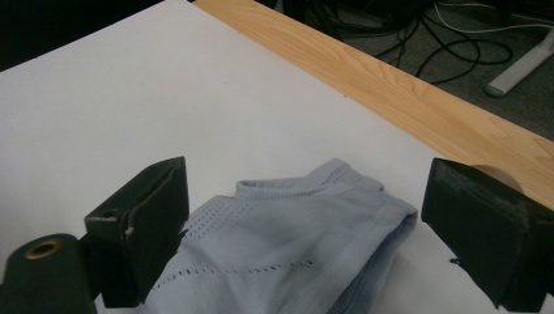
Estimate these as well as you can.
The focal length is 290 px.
- In this picture, how far from the camera is pixel (336, 189) (centimeters)?
- 20.6 cm
- Please report the distance between the lens and pixel (252, 155). Measure in centimeters.
- 26.9 cm
- Pixel (130, 236) and pixel (459, 149): which one is nearer to the camera?
- pixel (130, 236)
- Depth check: which is nearer the camera, pixel (511, 96) or pixel (15, 233)?
- pixel (15, 233)
- how far is it pixel (459, 149) to pixel (15, 233)
Measure in centimeters.
- 41.0 cm
